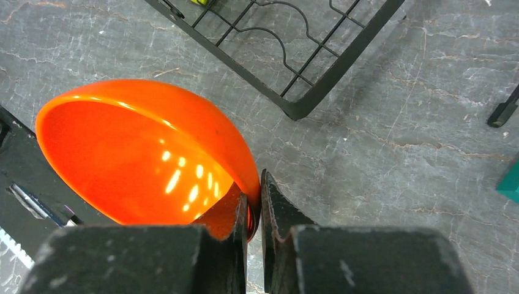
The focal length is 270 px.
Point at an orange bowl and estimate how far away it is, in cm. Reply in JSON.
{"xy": [143, 146], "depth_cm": 16.4}
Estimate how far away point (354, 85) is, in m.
0.262
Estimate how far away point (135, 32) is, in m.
0.332
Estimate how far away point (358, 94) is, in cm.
26.0
